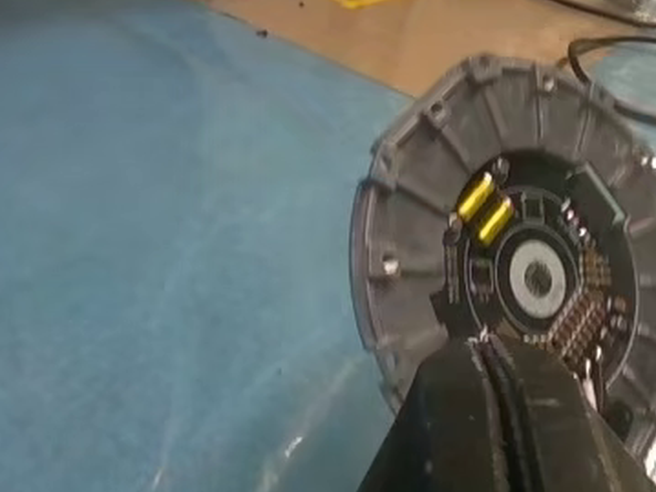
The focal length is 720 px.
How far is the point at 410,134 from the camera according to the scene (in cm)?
13.4

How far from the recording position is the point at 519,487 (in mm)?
64

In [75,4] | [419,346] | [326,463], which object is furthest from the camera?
[75,4]

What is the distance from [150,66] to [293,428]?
22.7cm

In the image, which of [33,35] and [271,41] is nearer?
[33,35]

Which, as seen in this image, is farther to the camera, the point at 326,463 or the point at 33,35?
the point at 33,35

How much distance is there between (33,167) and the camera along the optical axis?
262mm

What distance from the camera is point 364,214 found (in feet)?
0.44

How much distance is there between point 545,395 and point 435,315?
0.06 meters

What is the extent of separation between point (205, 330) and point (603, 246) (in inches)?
4.42

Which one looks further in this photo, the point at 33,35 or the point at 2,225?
the point at 33,35

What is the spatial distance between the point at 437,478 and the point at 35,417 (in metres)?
0.13

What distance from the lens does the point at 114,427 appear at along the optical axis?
172 millimetres

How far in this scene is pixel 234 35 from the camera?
40.7 cm

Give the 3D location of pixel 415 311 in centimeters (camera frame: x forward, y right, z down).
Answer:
(12.9, 1.6, 1.2)

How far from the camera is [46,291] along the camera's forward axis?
8.22 inches

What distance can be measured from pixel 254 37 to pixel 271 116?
3.87 inches

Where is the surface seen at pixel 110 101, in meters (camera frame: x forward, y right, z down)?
(0.316, -0.090, -0.060)

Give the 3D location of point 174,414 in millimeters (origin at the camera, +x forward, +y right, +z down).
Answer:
(178, -37, 42)

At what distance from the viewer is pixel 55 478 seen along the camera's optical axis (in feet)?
0.52

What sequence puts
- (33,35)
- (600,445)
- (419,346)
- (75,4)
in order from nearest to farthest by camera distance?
(600,445) < (419,346) < (33,35) < (75,4)

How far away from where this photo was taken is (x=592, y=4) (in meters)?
0.64

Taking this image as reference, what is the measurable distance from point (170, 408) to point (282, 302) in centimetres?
5.4
